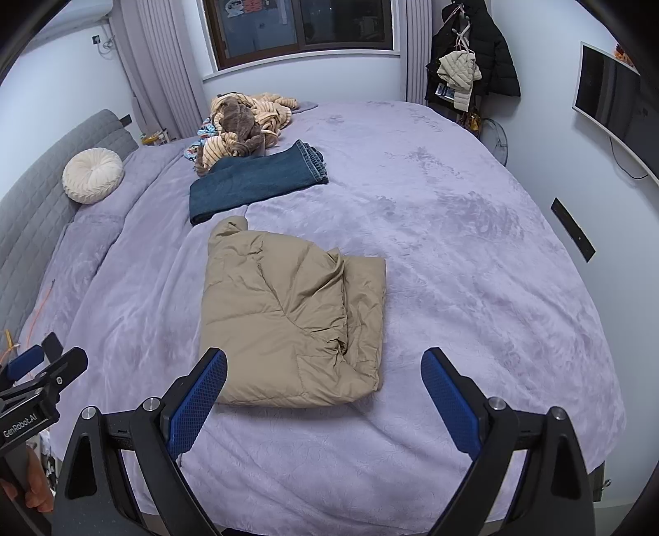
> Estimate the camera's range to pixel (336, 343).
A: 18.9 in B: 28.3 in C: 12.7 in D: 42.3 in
C
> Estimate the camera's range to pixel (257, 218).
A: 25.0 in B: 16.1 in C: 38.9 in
A
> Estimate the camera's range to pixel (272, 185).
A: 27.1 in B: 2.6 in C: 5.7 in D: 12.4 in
A
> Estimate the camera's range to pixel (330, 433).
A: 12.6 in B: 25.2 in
A
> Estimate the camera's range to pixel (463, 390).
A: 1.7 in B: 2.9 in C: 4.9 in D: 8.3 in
B
